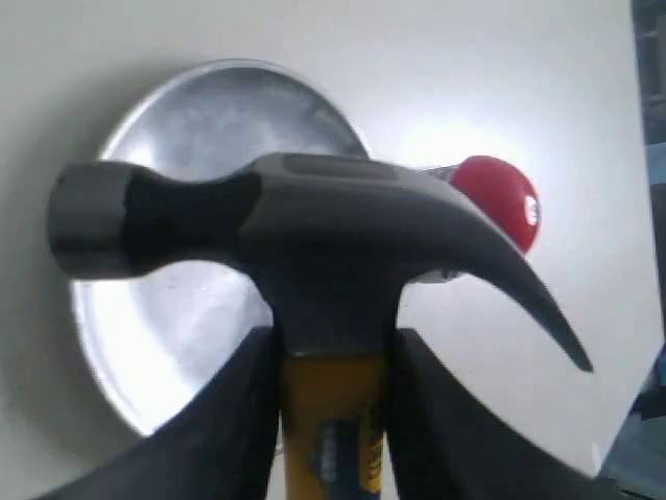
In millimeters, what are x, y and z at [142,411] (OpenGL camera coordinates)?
(-80, -68, -220)

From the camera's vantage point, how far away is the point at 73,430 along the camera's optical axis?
0.212 metres

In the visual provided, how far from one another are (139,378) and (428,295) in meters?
0.236

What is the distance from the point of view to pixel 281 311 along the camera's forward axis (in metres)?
0.088

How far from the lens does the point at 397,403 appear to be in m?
0.102

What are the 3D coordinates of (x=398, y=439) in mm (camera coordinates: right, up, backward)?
(13, -37, -102)

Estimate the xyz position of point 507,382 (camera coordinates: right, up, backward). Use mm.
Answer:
(162, -122, -485)

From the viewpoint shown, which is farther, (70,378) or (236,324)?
(236,324)

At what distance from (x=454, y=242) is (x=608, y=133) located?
0.729 meters

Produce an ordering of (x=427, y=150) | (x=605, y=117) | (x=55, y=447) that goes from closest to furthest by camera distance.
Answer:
1. (x=55, y=447)
2. (x=427, y=150)
3. (x=605, y=117)

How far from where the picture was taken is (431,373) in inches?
3.73

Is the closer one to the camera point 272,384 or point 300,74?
point 272,384

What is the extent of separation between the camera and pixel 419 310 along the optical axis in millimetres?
388

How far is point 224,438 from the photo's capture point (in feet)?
0.240

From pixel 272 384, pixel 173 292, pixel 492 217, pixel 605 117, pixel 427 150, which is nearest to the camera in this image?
pixel 272 384

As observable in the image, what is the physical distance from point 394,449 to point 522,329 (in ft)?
1.445

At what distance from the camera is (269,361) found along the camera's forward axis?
0.100 m

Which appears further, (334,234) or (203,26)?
(203,26)

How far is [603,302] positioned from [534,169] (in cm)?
25.3

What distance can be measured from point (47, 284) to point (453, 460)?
0.188 m

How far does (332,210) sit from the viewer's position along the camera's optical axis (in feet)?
0.257

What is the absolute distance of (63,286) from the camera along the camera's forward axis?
0.209 meters

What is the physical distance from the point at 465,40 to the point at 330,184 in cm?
41.0
